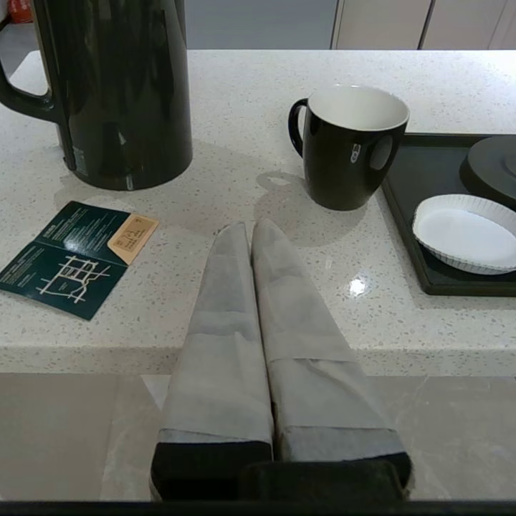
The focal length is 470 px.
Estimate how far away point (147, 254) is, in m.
0.419
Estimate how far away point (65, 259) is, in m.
0.411
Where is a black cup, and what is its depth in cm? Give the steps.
Position in the image: (357, 117)
Endpoints: (316, 201), (360, 86)
Apparent size = √((360 − 316)² + (201 − 86)²) = 123 px
Physical size ≈ 11.9 cm
Depth = focal length × physical size / apparent size = 470 × 11.9 / 123 = 45.5 cm
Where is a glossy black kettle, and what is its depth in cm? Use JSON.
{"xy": [115, 101], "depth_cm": 42.8}
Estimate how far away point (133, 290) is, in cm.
38.8
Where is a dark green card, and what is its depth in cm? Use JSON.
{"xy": [70, 266], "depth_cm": 40.5}
